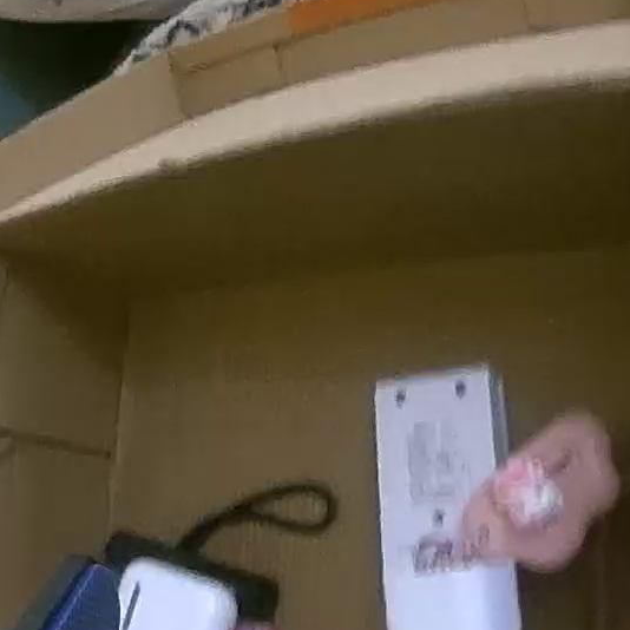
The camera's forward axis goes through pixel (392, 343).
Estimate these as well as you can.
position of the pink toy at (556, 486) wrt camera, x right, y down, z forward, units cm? (5.0, 3.5, 21.4)
